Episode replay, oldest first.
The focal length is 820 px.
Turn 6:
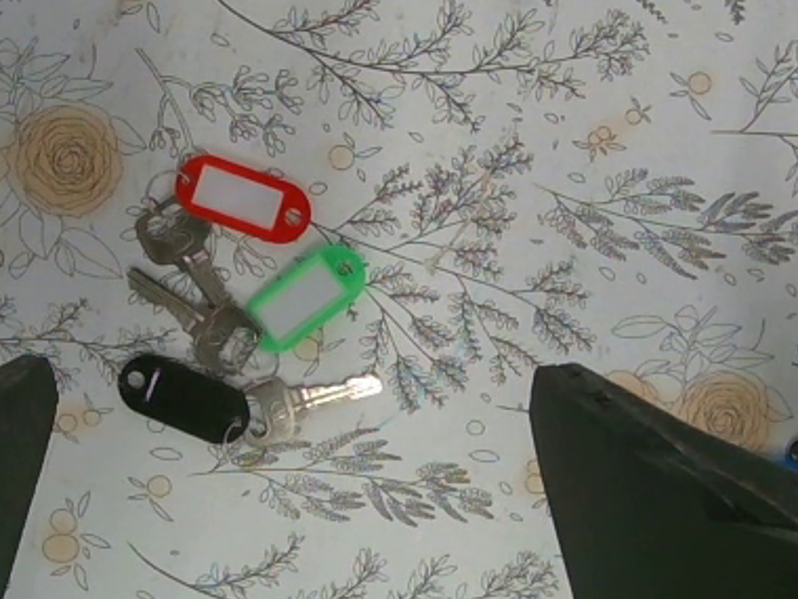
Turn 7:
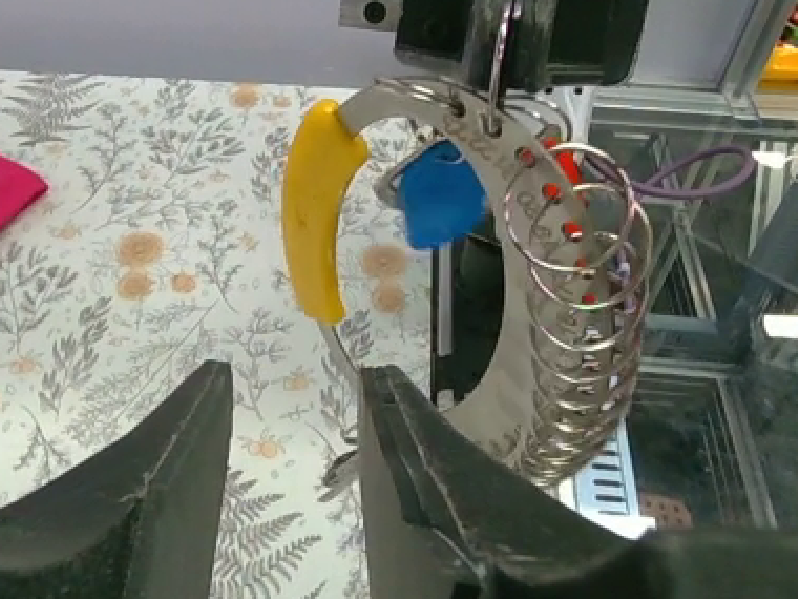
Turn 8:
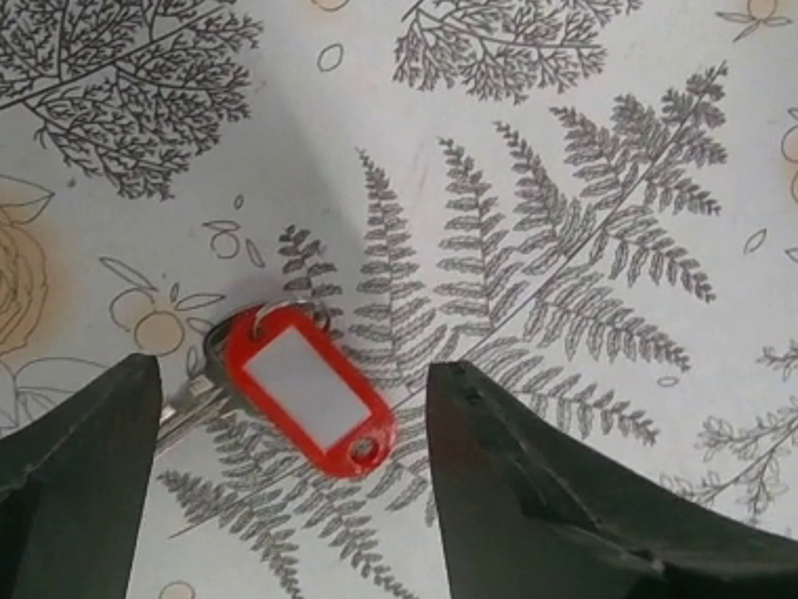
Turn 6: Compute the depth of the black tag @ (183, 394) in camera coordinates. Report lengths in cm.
Somewhere near 28.9cm.

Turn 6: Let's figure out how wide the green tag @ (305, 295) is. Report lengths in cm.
That'd be about 2.4cm.

